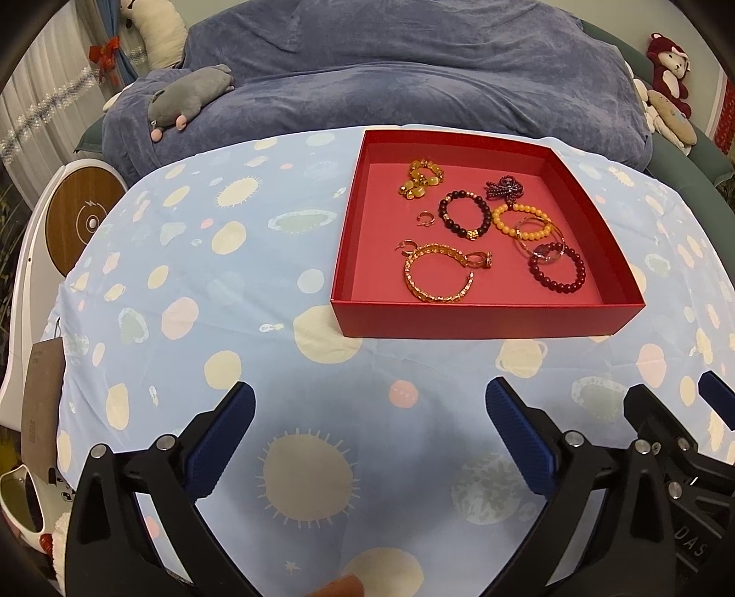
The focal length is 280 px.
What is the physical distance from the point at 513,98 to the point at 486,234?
2.597 ft

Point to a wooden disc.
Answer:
(78,225)

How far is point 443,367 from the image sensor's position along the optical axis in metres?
0.19

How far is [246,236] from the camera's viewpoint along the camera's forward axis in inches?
10.89

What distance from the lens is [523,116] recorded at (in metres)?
0.66

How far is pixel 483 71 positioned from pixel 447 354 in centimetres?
120.7

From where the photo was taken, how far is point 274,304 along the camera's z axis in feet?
0.74

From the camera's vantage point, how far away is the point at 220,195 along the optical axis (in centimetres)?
33.2

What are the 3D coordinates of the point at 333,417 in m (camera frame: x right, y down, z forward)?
(-0.023, 0.079, 0.174)

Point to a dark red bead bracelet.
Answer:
[556,268]

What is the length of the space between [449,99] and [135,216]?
850mm

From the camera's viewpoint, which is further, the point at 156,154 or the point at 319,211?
the point at 156,154

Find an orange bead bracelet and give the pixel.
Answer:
(523,222)

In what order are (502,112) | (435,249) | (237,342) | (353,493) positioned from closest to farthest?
(353,493) → (237,342) → (435,249) → (502,112)

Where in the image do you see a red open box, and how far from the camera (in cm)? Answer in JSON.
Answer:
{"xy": [482, 317], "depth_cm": 16.6}

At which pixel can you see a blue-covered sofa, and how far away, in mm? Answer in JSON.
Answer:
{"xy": [413, 82], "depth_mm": 685}

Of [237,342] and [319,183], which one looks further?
[319,183]

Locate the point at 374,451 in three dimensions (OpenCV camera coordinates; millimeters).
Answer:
(4, 97, 161)

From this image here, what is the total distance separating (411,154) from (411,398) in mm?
280

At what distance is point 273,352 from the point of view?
20.3 centimetres

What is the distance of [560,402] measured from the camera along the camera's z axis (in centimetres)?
16.2

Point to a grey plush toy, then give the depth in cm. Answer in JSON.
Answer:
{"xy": [188, 98], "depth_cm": 68.9}

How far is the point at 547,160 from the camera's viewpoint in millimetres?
281
